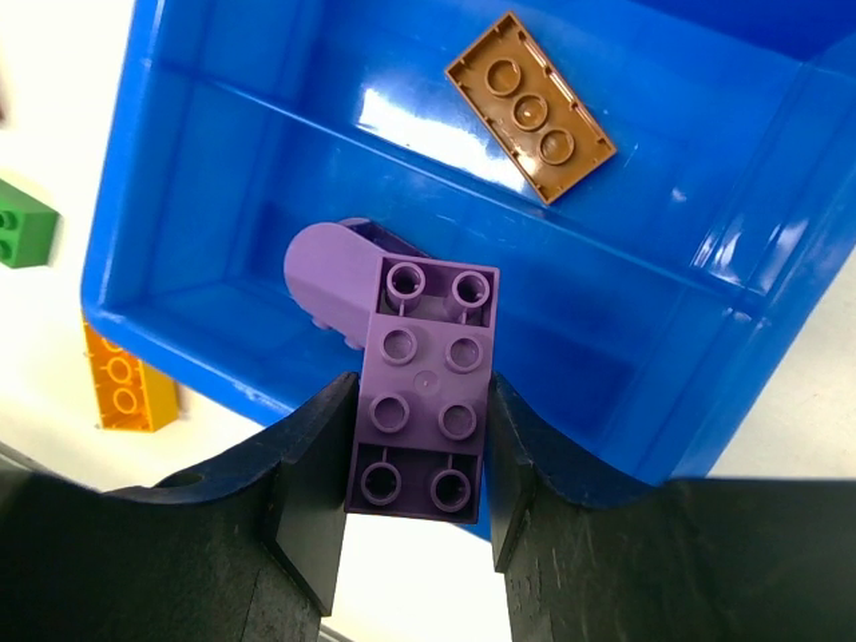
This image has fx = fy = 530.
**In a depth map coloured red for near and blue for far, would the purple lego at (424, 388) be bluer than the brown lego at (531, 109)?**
No.

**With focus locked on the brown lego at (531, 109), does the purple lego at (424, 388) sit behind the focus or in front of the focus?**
In front of the focus.

